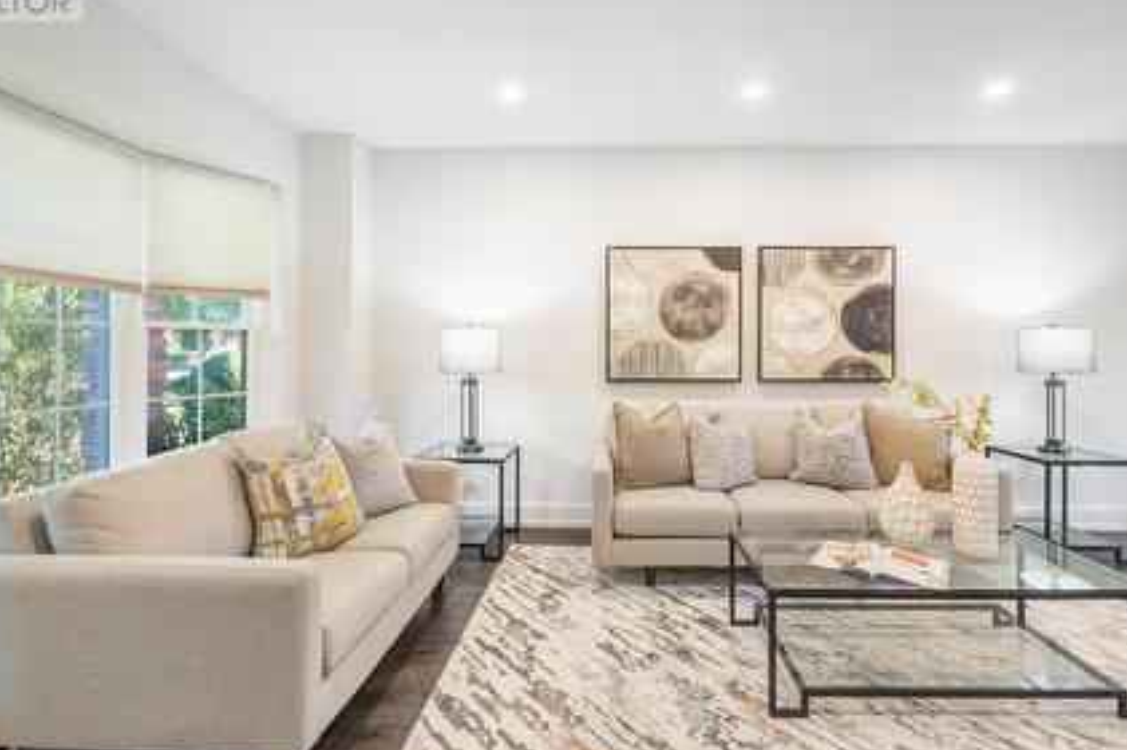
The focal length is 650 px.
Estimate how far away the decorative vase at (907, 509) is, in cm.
261.9
